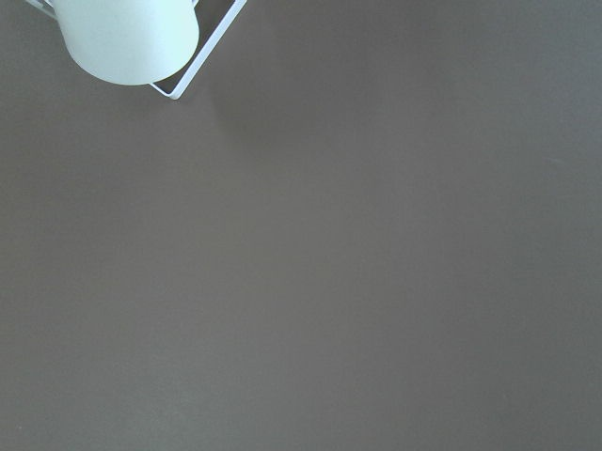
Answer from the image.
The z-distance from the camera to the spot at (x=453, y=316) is 32.8cm.
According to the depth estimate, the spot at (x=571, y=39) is 30.8cm from the camera.
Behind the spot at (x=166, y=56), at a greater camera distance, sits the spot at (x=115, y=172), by 9.5cm.
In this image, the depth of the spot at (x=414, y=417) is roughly 33.4cm.
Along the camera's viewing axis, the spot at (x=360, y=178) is 32.0cm out.
